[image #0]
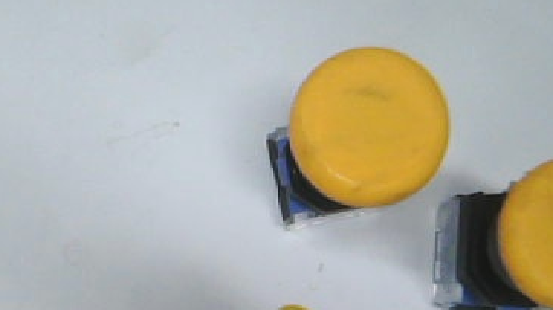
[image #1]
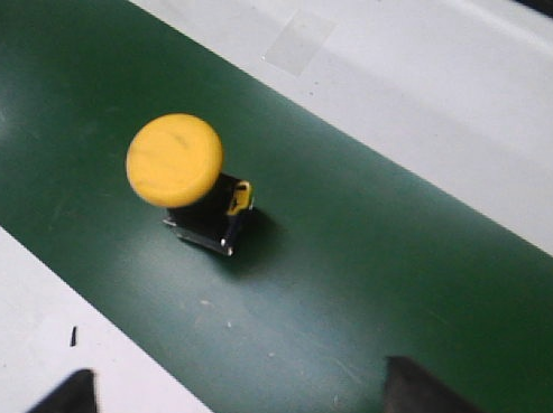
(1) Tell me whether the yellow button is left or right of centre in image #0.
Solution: right
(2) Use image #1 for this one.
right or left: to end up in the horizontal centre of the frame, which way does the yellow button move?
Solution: right
